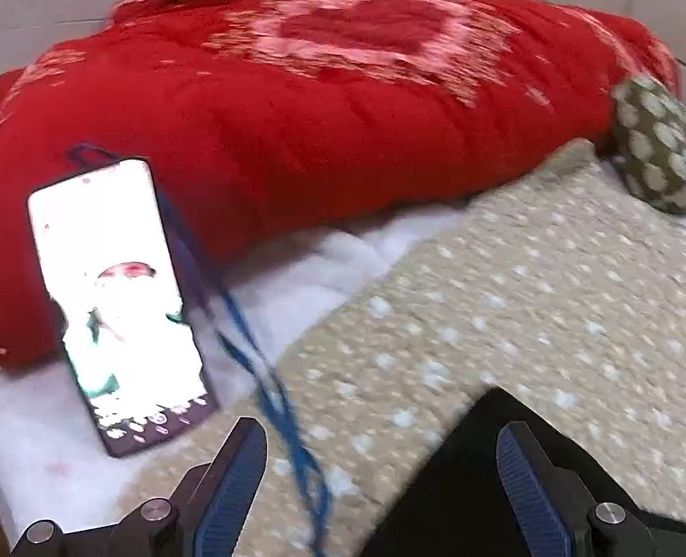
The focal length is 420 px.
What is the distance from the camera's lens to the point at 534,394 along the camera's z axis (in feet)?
0.824

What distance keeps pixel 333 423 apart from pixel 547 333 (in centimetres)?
18.1

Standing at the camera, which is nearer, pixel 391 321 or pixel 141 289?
pixel 141 289

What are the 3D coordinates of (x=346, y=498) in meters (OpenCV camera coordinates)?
(0.000, 0.113, 0.200)

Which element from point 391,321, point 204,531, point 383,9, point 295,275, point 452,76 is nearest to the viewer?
point 204,531

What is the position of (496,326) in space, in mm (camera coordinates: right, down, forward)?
(112, 34, 293)

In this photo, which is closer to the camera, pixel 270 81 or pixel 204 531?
pixel 204 531

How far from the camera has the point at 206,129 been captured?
249 millimetres

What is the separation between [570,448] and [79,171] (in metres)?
0.319

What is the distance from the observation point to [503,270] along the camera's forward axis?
1.132ft

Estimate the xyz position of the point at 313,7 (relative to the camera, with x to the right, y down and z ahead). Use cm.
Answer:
(-4.8, -37.3, 49.8)

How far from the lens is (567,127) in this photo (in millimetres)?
459

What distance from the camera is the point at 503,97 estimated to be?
40.8cm

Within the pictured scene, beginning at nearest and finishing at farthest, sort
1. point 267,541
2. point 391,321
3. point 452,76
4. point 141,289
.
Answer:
1. point 267,541
2. point 141,289
3. point 391,321
4. point 452,76

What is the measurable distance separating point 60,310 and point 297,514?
16.6 cm

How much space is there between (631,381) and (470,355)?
0.467ft

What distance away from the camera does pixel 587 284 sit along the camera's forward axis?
13.74 inches

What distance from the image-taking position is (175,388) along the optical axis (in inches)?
8.73

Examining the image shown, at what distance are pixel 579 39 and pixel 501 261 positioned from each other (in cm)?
43.3

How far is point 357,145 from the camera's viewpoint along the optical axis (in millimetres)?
306

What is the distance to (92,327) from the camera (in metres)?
0.202

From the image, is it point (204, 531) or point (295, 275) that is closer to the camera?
point (204, 531)

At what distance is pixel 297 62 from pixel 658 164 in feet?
1.647
